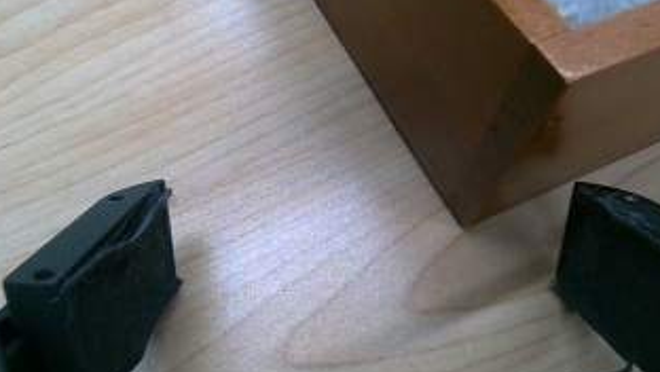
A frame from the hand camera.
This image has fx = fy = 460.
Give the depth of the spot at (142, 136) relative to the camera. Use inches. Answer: 4.6 in
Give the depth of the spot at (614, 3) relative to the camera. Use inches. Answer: 3.4 in
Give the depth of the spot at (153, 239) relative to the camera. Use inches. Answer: 3.2 in
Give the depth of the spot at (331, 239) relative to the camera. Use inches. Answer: 4.1 in
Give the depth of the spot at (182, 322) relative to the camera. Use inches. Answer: 3.8 in
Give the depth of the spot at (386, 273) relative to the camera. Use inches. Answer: 4.0 in
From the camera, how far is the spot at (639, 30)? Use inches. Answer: 2.6 in
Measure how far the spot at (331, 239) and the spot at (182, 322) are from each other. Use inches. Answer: 1.4 in
